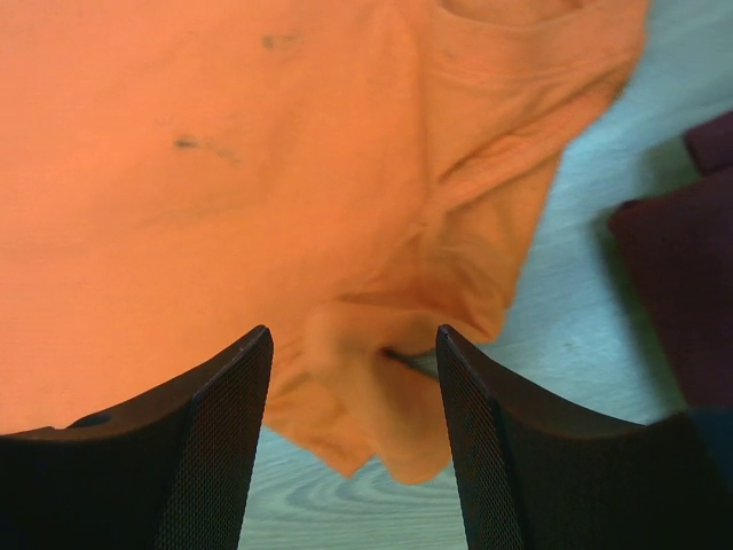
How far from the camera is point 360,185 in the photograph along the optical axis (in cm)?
21.0

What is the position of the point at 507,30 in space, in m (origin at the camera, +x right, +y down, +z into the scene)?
(0.048, -0.087, 0.156)

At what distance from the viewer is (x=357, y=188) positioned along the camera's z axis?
0.691 feet

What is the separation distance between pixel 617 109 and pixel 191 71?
197 mm

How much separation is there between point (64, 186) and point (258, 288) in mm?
128

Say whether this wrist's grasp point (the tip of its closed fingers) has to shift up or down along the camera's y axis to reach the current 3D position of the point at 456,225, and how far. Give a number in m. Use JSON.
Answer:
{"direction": "up", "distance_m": 0.040}

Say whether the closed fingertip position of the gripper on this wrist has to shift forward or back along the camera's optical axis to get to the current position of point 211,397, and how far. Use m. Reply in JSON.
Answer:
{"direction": "back", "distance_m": 0.056}

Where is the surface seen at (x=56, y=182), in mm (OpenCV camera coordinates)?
(-175, -53, 249)

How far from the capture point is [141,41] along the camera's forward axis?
22.5 cm

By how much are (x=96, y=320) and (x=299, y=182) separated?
14.7 cm

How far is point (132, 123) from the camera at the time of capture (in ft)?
0.76

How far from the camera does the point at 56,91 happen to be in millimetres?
240

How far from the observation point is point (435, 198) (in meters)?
0.17

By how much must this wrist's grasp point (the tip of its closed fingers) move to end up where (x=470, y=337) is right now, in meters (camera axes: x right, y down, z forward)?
(0.049, 0.006, 0.045)

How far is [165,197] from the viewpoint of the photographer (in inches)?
9.24

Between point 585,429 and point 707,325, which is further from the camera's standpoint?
point 707,325

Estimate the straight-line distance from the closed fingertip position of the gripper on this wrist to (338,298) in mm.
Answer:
72

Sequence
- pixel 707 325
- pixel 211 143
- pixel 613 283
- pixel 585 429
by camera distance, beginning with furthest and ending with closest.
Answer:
pixel 211 143, pixel 613 283, pixel 707 325, pixel 585 429

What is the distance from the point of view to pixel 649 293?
0.16 m

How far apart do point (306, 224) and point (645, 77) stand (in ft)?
0.52

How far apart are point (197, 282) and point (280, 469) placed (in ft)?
0.36

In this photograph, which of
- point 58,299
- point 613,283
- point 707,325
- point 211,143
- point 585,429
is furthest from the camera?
point 58,299

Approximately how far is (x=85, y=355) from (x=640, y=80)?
0.32 metres

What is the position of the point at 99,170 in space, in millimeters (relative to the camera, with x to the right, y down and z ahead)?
(-147, -58, 241)

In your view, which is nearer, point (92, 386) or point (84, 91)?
point (84, 91)

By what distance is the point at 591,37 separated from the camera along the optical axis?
16.0cm

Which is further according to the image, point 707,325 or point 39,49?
point 39,49
